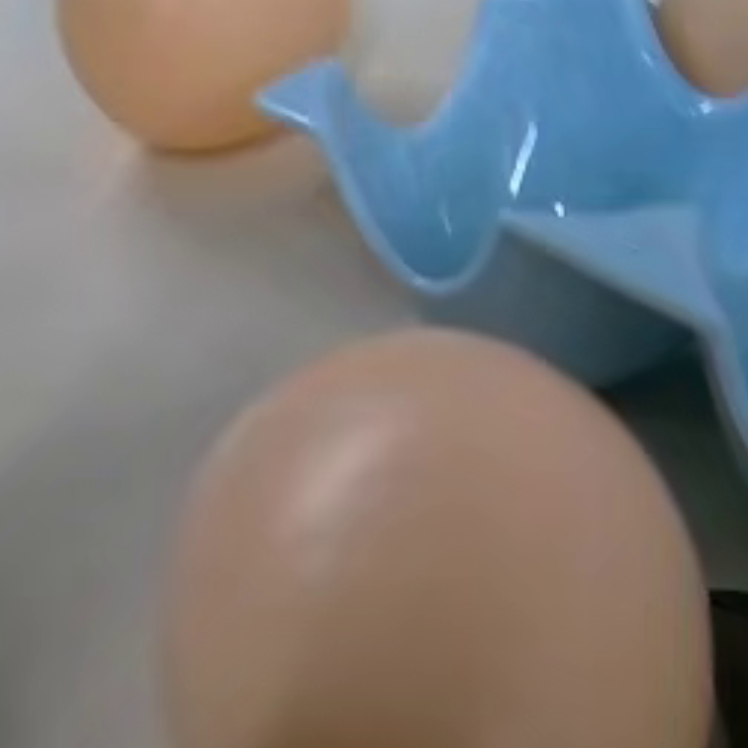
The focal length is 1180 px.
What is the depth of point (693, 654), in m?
0.078
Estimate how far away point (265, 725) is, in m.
0.078
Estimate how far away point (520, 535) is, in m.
0.076
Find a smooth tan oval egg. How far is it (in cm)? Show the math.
Location: (434, 615)
Edges: (164, 654), (707, 654)
Span in pixels = 707 - 164 = 543 px
True span ≈ 3.7 cm
Distance = focal length × true span / span in pixels = 1180 × 3.7 / 543 = 8.0 cm
